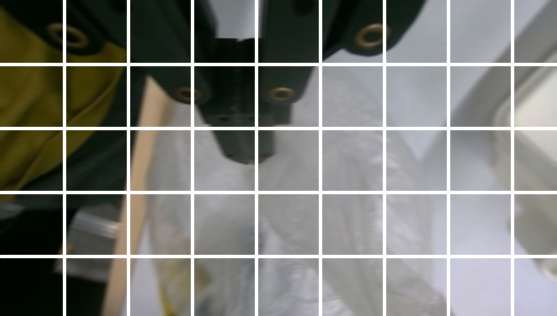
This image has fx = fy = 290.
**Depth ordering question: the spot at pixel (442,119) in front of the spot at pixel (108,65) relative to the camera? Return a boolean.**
true

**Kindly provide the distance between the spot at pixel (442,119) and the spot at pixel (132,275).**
~12 inches

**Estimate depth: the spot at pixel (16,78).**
~8 inches

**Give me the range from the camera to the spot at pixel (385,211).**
~5 inches

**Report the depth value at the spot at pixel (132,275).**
~11 inches

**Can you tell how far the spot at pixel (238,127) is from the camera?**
~3 inches

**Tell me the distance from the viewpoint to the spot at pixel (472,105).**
~7 inches

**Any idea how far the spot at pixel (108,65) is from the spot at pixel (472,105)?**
~11 inches

